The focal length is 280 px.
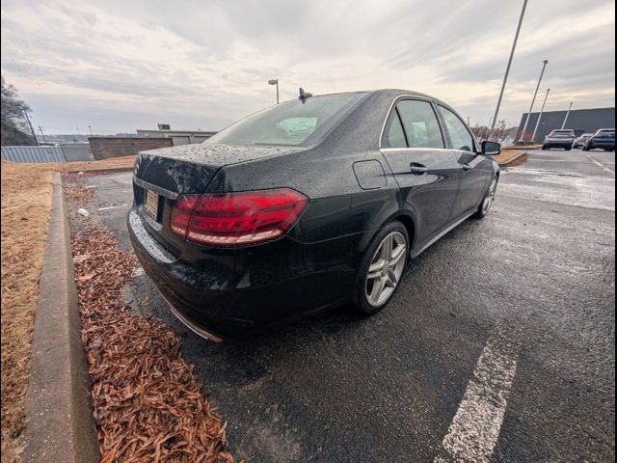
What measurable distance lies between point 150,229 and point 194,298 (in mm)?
674

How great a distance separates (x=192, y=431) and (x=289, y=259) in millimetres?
945

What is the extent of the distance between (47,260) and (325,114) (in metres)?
2.90

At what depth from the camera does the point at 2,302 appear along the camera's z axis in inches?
79.0

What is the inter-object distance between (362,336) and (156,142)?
74.3 ft

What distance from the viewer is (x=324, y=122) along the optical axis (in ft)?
5.95

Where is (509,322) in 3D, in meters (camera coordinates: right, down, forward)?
(1.56, 0.71, 2.14)

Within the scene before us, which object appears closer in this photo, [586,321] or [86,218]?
[586,321]

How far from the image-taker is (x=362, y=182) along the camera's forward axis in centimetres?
167

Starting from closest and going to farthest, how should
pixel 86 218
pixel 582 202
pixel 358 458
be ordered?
pixel 358 458 < pixel 86 218 < pixel 582 202

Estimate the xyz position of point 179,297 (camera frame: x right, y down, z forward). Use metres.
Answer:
(-0.68, 0.35, 1.45)

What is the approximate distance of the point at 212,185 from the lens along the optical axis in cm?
125

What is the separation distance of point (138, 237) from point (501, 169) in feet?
42.7

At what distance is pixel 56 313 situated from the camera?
1897mm

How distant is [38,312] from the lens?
1906mm

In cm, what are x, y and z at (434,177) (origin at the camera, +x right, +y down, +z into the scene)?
(112, -48, 245)

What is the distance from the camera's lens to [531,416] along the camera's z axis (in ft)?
4.68

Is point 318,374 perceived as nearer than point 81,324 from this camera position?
Yes

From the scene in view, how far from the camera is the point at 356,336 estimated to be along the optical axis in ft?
6.47

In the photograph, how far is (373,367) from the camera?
5.63 feet

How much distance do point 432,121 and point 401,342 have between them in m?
2.14

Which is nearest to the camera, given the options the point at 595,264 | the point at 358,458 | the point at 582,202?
the point at 358,458

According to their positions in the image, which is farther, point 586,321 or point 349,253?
point 586,321
